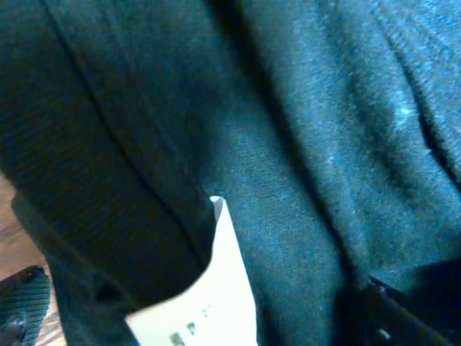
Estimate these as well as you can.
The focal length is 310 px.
**Given the gripper's current pointing direction, how far ahead of the fingertips is the garment at [307, 109]? No need to be exact.**
3 centimetres.

**How far should the hand move laterally to line up with the garment at [307, 109]? No need to be exact.**
Right 4 centimetres.

**How far is the garment at [307, 109] from the tool's pointing line, up or down, in the wrist camera image? No need to be exact.**
Up 5 centimetres.

